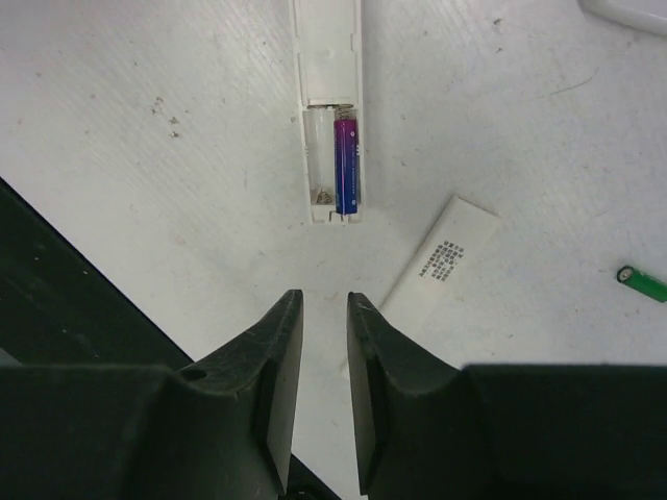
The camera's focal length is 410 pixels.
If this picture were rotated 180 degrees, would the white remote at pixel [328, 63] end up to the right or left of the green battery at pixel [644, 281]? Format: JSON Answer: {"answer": "right"}
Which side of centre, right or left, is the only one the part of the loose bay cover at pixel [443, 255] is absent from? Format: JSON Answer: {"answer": "left"}
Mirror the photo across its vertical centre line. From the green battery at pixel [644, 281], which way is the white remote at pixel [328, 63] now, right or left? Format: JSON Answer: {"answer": "right"}
